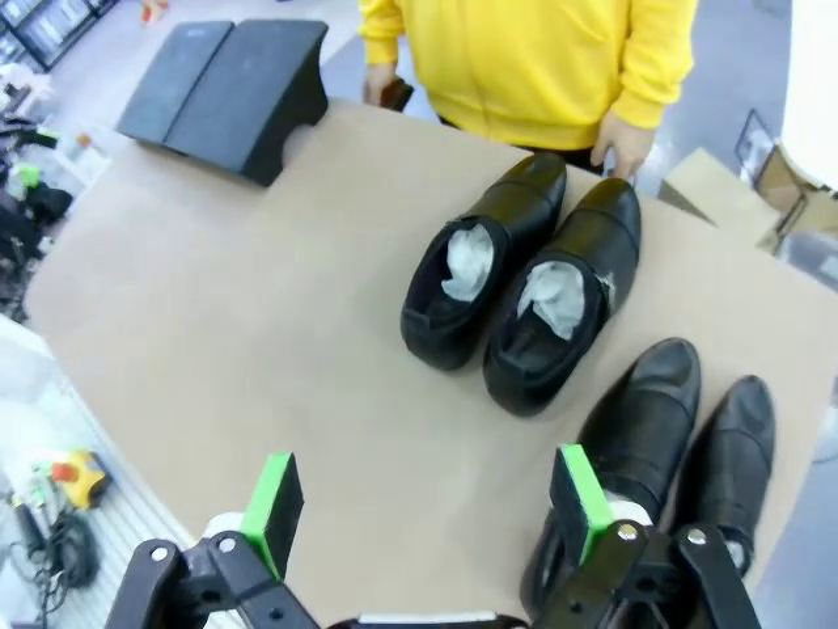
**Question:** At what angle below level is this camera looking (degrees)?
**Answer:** 63°

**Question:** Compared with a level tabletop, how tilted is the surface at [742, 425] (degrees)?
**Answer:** 16°

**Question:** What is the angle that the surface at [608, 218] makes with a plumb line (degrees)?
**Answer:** 70°

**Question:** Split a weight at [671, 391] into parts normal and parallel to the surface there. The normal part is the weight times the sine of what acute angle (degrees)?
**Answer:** 72°

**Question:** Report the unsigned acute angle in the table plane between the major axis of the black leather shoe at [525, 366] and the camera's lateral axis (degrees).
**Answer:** 52°

